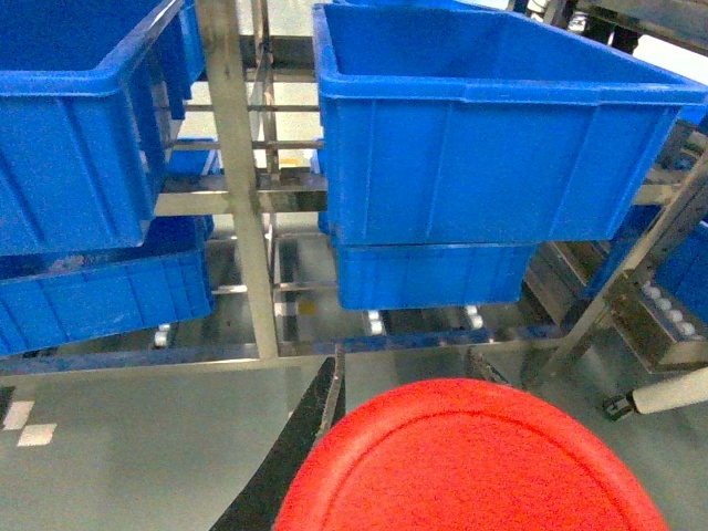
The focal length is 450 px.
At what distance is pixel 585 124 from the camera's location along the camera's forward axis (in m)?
0.41

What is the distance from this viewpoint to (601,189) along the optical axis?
46.3 centimetres

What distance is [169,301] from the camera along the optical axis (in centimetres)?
88.4

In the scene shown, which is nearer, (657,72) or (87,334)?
(657,72)

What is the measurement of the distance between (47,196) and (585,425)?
1164 mm

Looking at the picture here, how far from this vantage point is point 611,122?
1.354 ft

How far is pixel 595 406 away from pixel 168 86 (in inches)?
45.67

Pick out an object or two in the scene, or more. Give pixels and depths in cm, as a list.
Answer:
- red button (476, 466): 6.2 cm

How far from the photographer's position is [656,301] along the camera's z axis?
0.96 m

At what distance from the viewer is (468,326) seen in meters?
0.99

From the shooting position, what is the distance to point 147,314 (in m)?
0.88

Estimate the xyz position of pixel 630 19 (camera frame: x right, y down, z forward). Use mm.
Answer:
(536, -530, 916)

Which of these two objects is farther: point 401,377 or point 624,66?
point 401,377

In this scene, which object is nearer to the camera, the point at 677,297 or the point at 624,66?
the point at 624,66

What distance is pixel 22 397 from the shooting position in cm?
104.8

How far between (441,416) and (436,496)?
1.1 cm

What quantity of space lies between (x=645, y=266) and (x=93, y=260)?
3.814 feet

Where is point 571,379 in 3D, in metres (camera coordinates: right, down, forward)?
(0.539, 0.268, 1.189)
